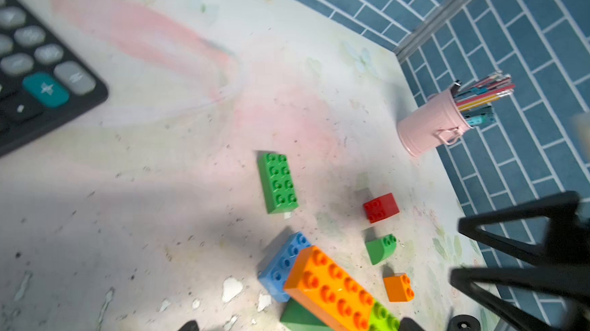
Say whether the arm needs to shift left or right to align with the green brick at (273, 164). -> Easy: left.
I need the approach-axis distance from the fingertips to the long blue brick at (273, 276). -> It's 9.5 cm.
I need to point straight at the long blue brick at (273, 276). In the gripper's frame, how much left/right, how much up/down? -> You'd move 2.3 cm to the left and 7.3 cm down.
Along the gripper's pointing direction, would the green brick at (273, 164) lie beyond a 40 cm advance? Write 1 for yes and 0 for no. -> 0
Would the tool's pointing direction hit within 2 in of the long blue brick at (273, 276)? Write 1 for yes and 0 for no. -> 0
